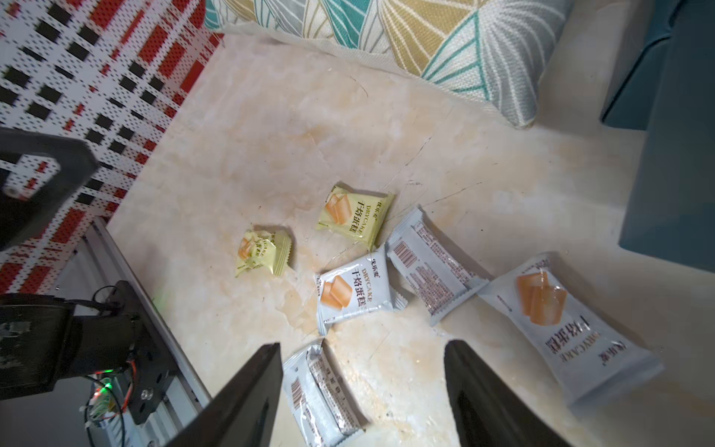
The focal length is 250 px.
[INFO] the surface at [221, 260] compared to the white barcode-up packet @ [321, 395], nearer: The white barcode-up packet @ [321, 395].
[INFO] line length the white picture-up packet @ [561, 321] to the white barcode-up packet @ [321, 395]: 7.2 inches.
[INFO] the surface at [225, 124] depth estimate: 16.3 inches.
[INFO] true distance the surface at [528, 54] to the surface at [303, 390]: 10.8 inches.
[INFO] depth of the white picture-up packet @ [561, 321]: 6.3 inches.
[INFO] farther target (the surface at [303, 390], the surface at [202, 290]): The surface at [202, 290].
